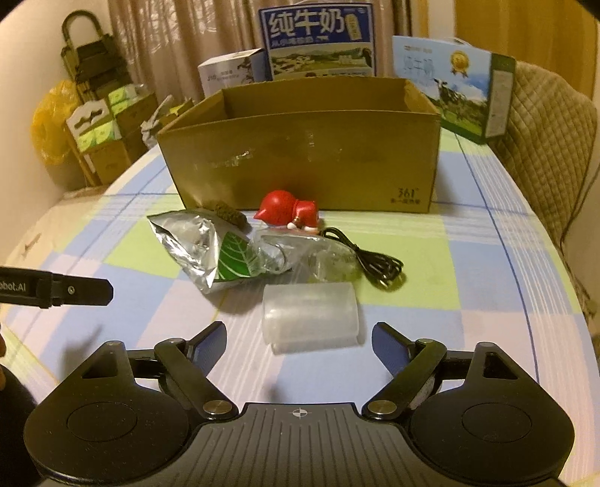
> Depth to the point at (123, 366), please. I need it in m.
About 0.066m.
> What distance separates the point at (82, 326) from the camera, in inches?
I'd say 10.0in.
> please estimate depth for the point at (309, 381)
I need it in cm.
Its depth is about 20.1cm.
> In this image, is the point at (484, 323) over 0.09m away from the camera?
Yes
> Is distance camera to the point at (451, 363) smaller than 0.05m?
No
